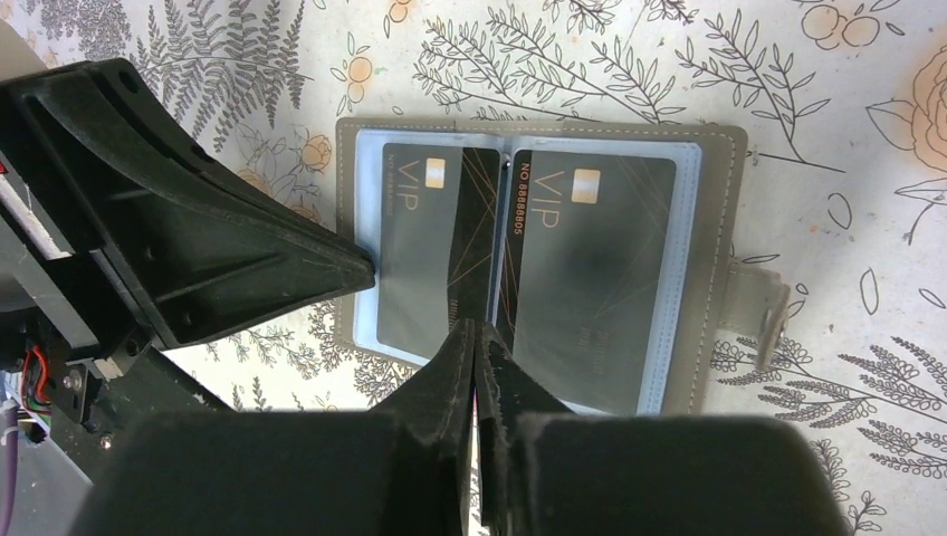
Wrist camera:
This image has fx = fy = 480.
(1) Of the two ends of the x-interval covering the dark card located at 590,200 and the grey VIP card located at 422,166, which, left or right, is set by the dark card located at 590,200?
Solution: right
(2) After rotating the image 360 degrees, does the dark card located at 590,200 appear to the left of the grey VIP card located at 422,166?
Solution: no
